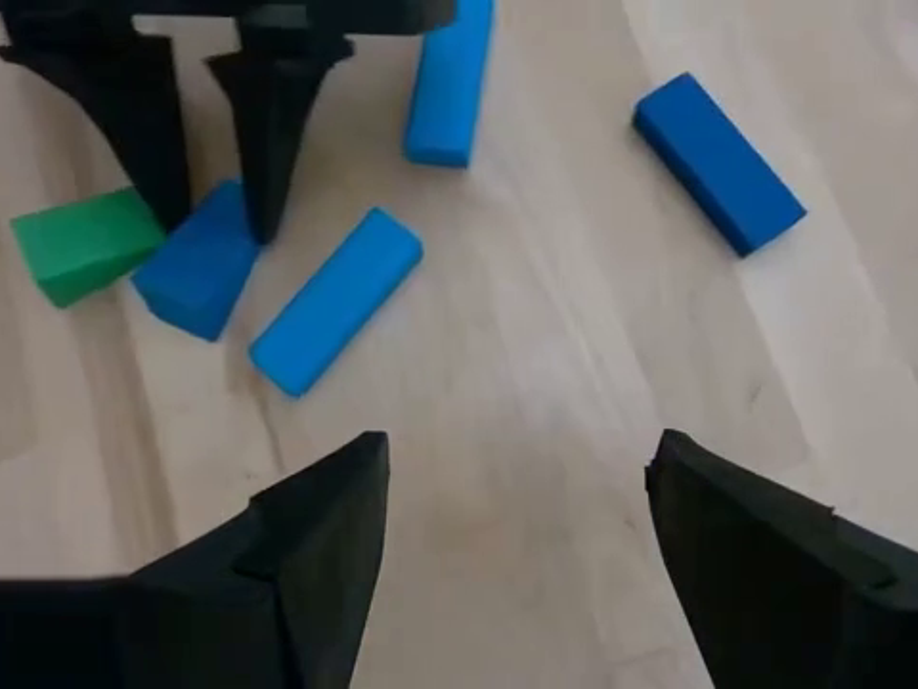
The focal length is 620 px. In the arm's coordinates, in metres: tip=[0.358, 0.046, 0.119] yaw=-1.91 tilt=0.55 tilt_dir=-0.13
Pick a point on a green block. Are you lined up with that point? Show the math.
Green block: pixel (88, 240)
Where the gripper would land: (536, 456)
Error right in the image ≈ -0.173 m
Error up in the image ≈ 0.083 m
Image right, in the arm's axes = (cos(yaw), sin(yaw)) = (cos(-1.91), sin(-1.91)) = (-0.333, -0.943)
Image up, in the arm's axes = (-sin(yaw), cos(yaw)) = (0.943, -0.333)
Move = error right × image right + error up × image up = -0.173 × (-0.333, -0.943) + 0.083 × (0.943, -0.333) = (0.136, 0.135) m
Goal = tip + move = (0.358, 0.046) + (0.136, 0.135) = (0.494, 0.181) m
Distance to move = √(0.136² + 0.135²) = 0.192 m
Lined up (within 0.02 m)? 0.192 ≥ 0.02, so no
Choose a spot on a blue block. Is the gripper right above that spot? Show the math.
Blue block: pixel (735, 184)
Where the gripper would land: (536, 456)
Error right in the image ≈ 0.075 m
Error up in the image ≈ 0.100 m
Image right, in the arm's axes = (cos(yaw), sin(yaw)) = (cos(-1.91), sin(-1.91)) = (-0.333, -0.943)
Image up, in the arm's axes = (-sin(yaw), cos(yaw)) = (0.943, -0.333)
Move = error right × image right + error up × image up = 0.075 × (-0.333, -0.943) + 0.100 × (0.943, -0.333) = (0.069, -0.104) m
Goal = tip + move = (0.358, 0.046) + (0.069, -0.104) = (0.427, -0.058) m
Distance to move = √(0.069² + (-0.104)²) = 0.125 m
Lined up (within 0.02 m)? 0.125 ≥ 0.02, so no
